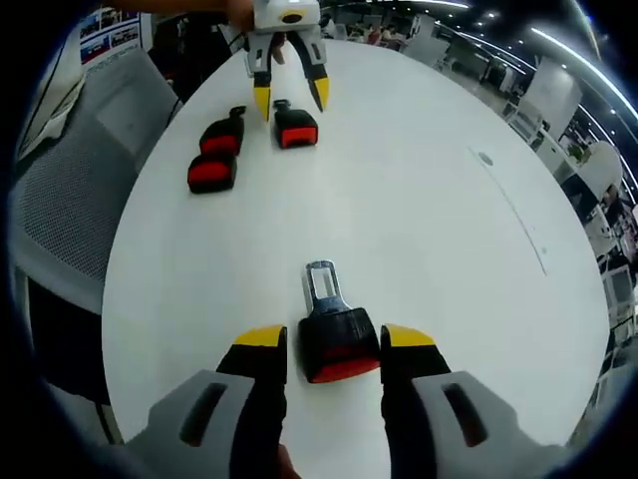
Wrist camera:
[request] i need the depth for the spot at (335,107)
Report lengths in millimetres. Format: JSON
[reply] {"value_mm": 324}
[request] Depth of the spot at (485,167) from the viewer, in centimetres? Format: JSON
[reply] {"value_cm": 30.7}
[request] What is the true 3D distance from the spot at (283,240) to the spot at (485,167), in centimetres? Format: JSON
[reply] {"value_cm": 40.0}
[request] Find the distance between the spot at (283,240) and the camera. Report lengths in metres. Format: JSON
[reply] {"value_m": 0.181}
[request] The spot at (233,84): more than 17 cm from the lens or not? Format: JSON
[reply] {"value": true}
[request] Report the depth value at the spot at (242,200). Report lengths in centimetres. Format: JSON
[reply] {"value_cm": 20.0}
